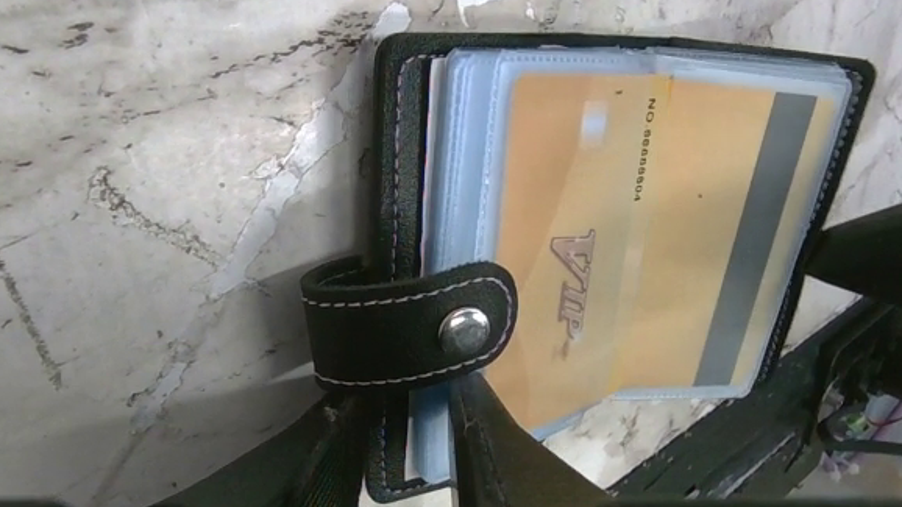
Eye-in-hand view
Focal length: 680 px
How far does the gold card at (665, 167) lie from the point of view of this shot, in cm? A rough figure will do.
Somewhere near 16 centimetres.

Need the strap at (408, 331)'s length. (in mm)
42 millimetres or so.

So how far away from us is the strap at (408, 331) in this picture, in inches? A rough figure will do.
Its depth is about 5 inches.

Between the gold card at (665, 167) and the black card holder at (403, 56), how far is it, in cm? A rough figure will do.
Around 8 centimetres, point to point.

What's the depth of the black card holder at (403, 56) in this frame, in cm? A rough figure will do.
Estimated at 12 centimetres.

